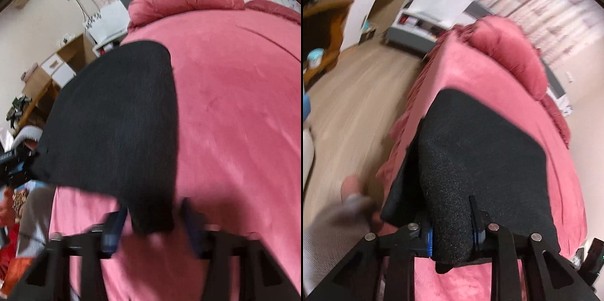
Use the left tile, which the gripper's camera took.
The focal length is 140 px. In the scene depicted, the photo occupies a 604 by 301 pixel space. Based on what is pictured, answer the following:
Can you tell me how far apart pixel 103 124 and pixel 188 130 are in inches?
4.44

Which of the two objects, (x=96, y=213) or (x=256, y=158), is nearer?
(x=256, y=158)

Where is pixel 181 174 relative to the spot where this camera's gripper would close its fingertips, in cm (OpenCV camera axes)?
(2.3, -2.5, 0.2)

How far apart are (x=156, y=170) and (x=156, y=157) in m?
0.012

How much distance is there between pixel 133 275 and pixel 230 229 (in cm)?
10.9

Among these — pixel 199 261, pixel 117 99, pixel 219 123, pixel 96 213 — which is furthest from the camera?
pixel 117 99

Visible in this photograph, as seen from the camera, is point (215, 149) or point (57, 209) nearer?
point (215, 149)

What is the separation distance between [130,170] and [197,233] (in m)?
0.084

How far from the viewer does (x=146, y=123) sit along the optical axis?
15.1cm

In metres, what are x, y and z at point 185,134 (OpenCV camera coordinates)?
(0.036, -0.017, 0.144)

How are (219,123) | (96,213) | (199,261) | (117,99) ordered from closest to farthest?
(199,261) < (219,123) < (96,213) < (117,99)

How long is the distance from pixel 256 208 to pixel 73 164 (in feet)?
0.692

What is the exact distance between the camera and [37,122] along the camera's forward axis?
122.0 cm

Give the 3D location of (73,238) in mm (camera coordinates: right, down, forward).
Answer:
(-43, 47, 60)

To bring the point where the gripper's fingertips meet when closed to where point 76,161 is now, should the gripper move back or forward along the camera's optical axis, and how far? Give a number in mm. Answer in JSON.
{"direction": "forward", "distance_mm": 50}

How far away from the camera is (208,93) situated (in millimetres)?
155

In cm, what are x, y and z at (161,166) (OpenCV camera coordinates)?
(1.0, 1.4, 12.4)

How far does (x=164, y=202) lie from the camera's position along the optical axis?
115 mm

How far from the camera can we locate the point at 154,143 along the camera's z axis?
13.5 centimetres

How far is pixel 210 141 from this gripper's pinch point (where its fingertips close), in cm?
7.6

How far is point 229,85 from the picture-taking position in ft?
0.480

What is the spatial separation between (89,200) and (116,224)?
0.119 metres

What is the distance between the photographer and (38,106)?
1.159 metres

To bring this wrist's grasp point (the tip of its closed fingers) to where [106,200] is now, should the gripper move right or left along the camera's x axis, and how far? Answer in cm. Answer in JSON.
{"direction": "left", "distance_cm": 6.0}

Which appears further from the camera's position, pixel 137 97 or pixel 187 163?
pixel 137 97

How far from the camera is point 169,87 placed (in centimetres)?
18.4

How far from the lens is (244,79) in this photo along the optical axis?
140 mm
